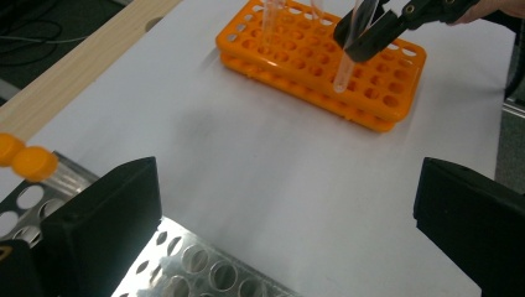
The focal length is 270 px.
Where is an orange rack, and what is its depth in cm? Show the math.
Position in the image: (310, 58)
Endpoints: (225, 26), (414, 94)
Size in pixels = sqrt((414 - 225)^2 + (94 - 26)^2) = 201 px
Real size: about 24.2 cm
Depth = focal length * real size / size in pixels = 270 * 24.2 / 201 = 32.5 cm
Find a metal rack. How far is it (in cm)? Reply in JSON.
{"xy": [204, 265], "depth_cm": 19.0}
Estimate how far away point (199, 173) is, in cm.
30.0
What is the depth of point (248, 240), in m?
0.268
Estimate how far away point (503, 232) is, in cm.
6.4
